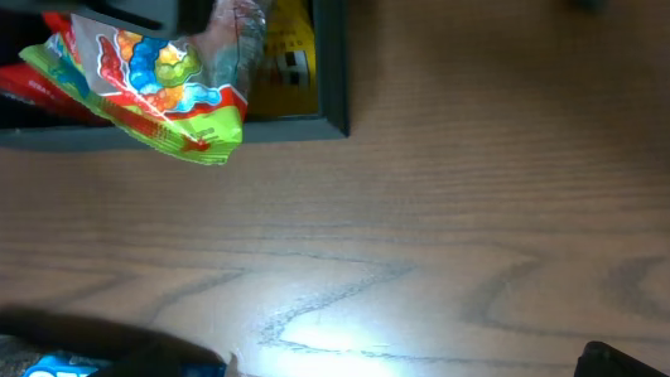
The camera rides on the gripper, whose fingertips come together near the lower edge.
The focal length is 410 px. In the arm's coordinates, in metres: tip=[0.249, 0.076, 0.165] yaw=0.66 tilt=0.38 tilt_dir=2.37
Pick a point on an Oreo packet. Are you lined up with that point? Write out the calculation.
Oreo packet: at (23, 372)
Where the gripper would land: (390, 264)
Gap right in the picture ~ -0.228 m
Gap up in the picture ~ -0.066 m
Picture right, in the arm's axes = (cos(yaw), sin(yaw)) = (cos(0.66), sin(0.66)) = (0.790, 0.613)
Picture up, in the arm's axes = (-sin(yaw), cos(yaw)) = (-0.613, 0.790)
Move = gap right * picture right + gap up * picture up = -0.228 * (0.790, 0.613) + (-0.066) * (-0.613, 0.790) = (-0.140, -0.192) m
Goal = tip + move = (0.249, 0.076) + (-0.140, -0.192) = (0.109, -0.116) m
Length of the move = sqrt((-0.140)**2 + (-0.192)**2) = 0.238 m
Lined up (within 0.02 m)? 0.238 >= 0.02, so no
